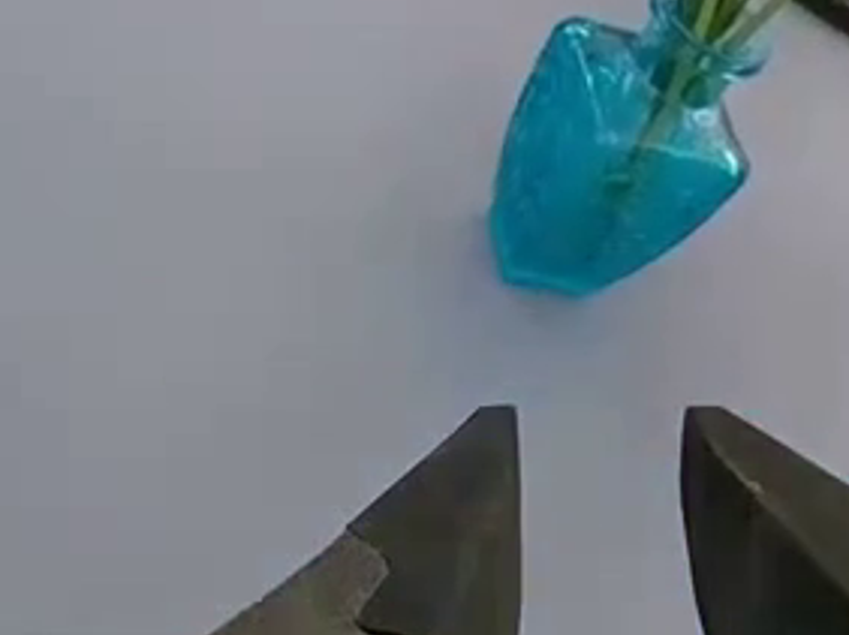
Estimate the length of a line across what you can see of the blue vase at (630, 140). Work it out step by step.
Actual size ~ 8.8 cm
Endpoints: (514, 117), (748, 164)
Size in pixels = sqrt((748 - 514)**2 + (164 - 117)**2) = 239 px
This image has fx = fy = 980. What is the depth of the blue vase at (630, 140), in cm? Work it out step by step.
Depth = focal length * actual size / size in pixels = 980 * 8.8 / 239 = 36.1 cm
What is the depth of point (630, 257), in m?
0.377
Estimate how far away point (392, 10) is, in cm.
46.6
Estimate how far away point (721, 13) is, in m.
0.312
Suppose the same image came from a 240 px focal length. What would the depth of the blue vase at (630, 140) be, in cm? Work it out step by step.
Depth = focal length * actual size / size in pixels = 240 * 8.8 / 239 = 8.8 cm
